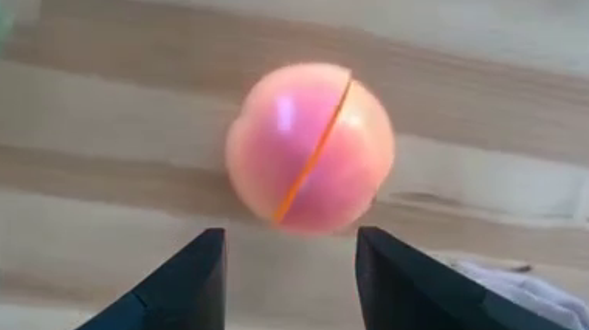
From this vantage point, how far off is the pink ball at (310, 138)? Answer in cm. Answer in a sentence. From the viewpoint of this photo, the pink ball at (310, 138) is 14.3 centimeters away.
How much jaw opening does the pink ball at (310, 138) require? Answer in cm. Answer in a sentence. The pink ball at (310, 138) has a width of 4.7 centimeters.
